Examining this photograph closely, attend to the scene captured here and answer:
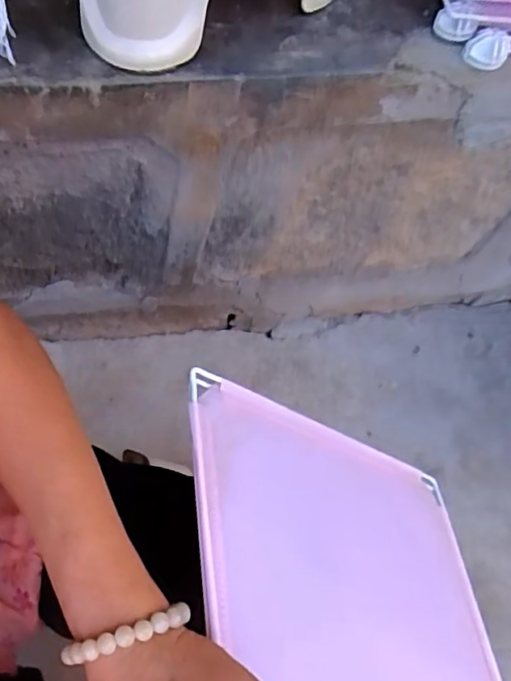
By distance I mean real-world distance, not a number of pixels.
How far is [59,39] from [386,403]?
0.676 meters

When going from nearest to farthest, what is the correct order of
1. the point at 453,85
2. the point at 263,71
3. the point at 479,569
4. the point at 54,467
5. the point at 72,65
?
the point at 54,467
the point at 72,65
the point at 263,71
the point at 453,85
the point at 479,569

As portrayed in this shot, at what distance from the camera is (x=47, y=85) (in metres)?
0.451

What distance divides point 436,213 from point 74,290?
477 millimetres

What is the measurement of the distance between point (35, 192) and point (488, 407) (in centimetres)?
76.4

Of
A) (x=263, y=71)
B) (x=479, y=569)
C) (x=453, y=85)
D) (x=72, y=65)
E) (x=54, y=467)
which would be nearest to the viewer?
(x=54, y=467)

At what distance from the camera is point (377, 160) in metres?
0.671

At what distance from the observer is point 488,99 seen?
61.8 cm

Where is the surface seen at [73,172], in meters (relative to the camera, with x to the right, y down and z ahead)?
(-0.193, -0.172, 0.550)

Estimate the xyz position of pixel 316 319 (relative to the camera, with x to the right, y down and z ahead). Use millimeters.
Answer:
(79, -32, 979)

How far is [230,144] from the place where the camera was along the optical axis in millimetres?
561

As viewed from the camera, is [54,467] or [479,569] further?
[479,569]

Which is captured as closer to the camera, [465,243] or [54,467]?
[54,467]

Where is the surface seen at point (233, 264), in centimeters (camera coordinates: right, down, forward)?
(-4.4, -9.9, 76.1)

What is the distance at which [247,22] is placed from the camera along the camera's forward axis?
54.9 centimetres

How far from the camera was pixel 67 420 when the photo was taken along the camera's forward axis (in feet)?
1.051

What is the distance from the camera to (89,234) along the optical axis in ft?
2.098

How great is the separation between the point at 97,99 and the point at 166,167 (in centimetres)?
10.9

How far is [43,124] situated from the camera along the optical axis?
478 millimetres

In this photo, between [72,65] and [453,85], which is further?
[453,85]

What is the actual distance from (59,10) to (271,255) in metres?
0.390

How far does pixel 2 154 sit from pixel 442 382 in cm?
74.7

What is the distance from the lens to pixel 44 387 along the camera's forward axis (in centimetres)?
32.0
